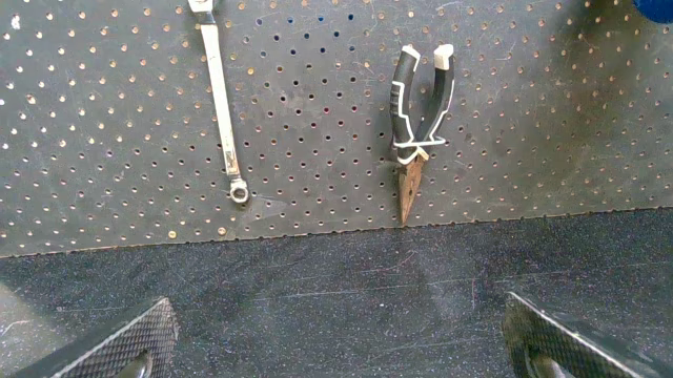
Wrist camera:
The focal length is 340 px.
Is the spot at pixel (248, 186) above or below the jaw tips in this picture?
above
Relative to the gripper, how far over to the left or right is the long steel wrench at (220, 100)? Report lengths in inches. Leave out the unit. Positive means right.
-4.5
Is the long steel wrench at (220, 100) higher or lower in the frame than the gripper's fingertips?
higher
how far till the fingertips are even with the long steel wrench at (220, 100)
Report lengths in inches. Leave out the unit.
9.3
